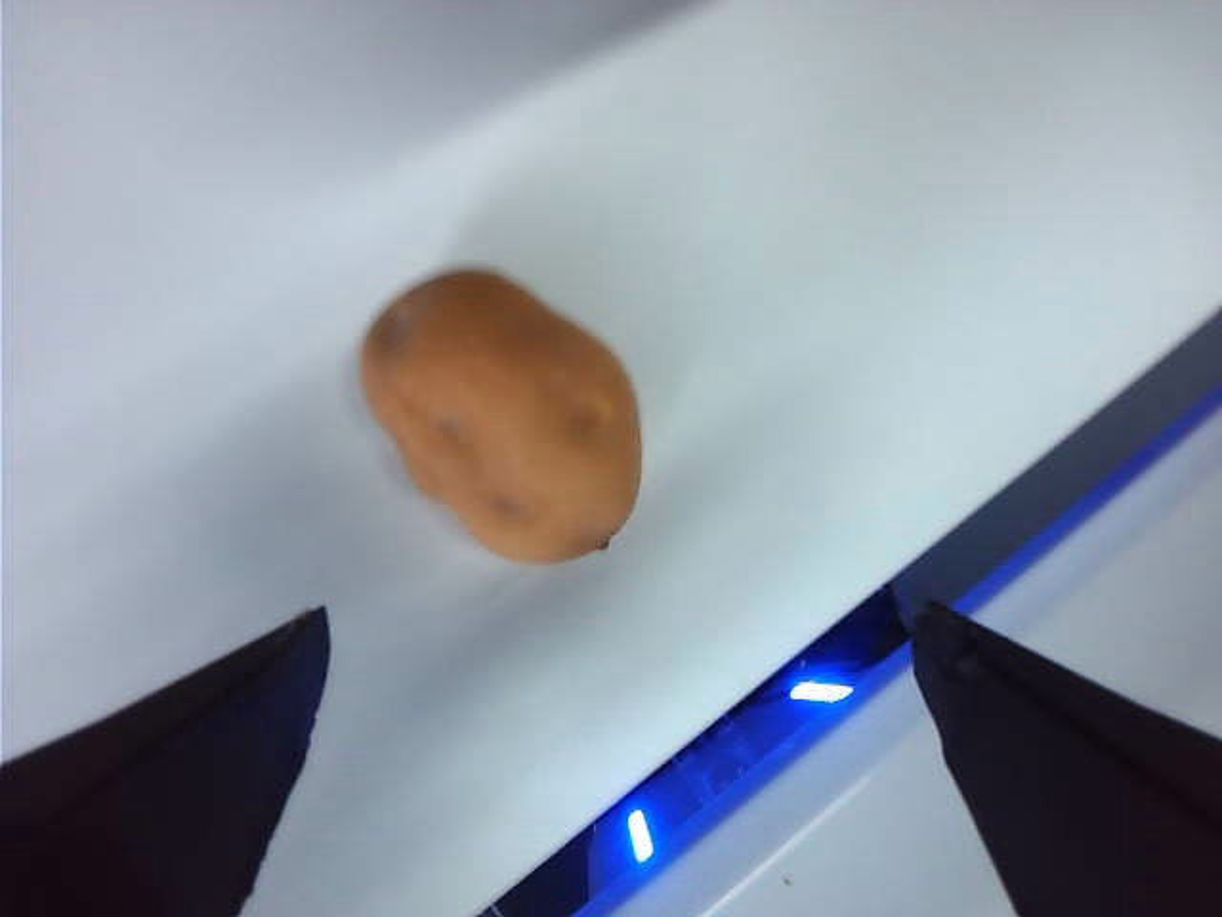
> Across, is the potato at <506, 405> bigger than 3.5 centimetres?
yes
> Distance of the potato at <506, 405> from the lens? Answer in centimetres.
21.7
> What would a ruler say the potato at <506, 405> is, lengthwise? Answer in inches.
3.4
